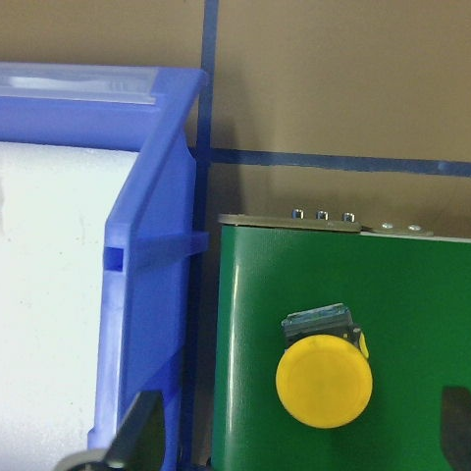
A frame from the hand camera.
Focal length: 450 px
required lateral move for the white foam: left
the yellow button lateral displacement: right by 16 millimeters
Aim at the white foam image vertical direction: up
